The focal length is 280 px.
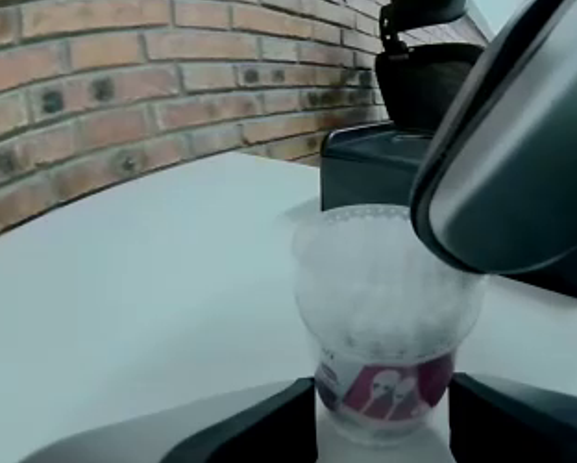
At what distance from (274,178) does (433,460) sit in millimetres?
371

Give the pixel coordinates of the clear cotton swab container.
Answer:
(378, 334)

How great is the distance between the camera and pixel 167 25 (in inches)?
16.69

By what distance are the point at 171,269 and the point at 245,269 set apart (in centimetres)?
6.2

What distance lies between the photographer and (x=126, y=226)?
31.0 centimetres

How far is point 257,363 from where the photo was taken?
14.0cm

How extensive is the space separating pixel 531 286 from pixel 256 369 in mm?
190

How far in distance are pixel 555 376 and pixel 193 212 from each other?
34.9 centimetres

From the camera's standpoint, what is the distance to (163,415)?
119 millimetres

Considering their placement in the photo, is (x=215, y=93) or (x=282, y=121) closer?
(x=215, y=93)

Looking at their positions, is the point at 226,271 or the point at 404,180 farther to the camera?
the point at 226,271

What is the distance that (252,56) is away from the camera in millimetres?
554

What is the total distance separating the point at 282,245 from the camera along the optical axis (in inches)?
9.48

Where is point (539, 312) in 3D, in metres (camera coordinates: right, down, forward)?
(0.155, 0.053, 0.125)

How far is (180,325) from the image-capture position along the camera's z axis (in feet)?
0.564

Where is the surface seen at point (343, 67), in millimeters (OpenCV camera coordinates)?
(135, -482, 749)

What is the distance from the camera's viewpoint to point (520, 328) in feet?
0.394

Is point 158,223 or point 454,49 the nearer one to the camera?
point 158,223
